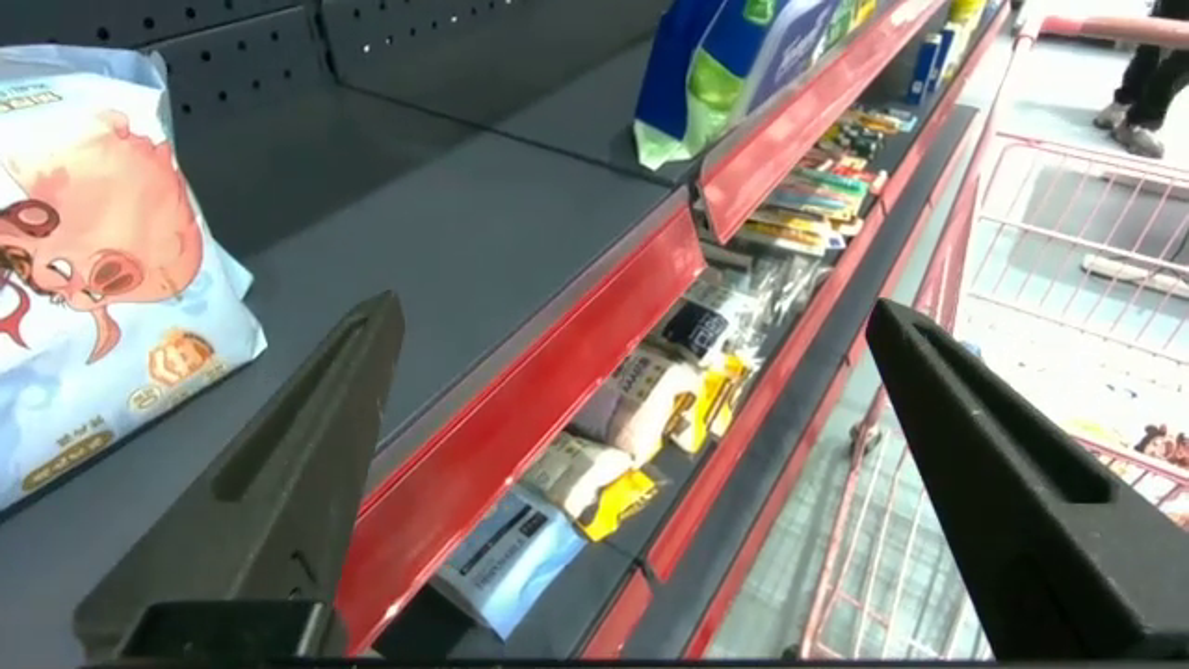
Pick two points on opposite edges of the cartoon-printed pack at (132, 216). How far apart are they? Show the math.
True size ≈ 12.8 cm
Opposite edges: (132, 52), (132, 430)
Size in pixels = 430 − 52 = 378 px
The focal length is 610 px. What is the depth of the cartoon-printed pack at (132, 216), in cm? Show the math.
Distance from the camera = focal length × true size / size in pixels = 610 × 12.8 / 378 = 20.7 cm
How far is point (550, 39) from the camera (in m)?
0.54
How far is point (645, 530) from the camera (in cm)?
64.1
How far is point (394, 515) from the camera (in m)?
0.21
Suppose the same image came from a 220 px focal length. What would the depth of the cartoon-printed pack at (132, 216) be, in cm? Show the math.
Distance from the camera = focal length × true size / size in pixels = 220 × 12.8 / 378 = 7.4 cm
